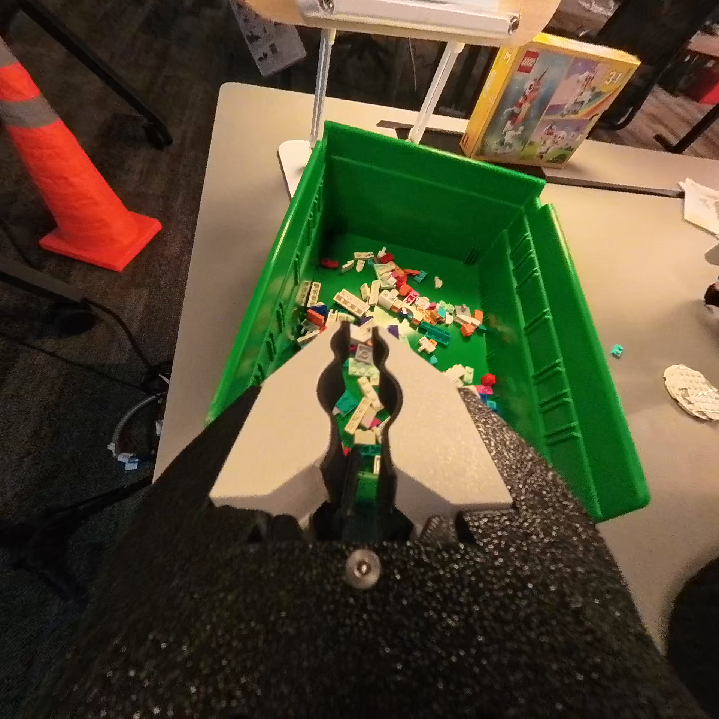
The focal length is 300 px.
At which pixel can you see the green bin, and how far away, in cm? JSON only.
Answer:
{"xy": [393, 194], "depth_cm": 30.7}

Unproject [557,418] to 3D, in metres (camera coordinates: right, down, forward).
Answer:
(0.134, 0.040, 0.204)

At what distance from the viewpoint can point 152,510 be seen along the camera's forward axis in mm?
62

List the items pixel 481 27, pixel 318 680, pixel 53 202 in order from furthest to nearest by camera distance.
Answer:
pixel 53 202
pixel 481 27
pixel 318 680

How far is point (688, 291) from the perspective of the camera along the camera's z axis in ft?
1.385

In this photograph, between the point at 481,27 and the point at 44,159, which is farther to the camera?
the point at 44,159

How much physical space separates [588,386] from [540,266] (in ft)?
0.388

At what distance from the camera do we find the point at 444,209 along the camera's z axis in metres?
0.313

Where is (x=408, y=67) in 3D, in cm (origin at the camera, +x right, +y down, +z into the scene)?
(38.9, -232.8, 240.2)

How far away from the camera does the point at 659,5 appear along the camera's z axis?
1.406m

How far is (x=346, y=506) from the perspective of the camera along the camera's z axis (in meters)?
0.180

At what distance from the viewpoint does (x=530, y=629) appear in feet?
0.142

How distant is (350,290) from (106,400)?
100.0 centimetres

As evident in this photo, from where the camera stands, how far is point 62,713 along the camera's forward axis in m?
0.039

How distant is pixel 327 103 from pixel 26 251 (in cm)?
132.7

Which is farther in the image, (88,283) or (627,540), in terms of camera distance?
(88,283)

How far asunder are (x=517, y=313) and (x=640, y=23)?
2.345 m

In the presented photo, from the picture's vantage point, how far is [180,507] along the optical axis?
0.062m
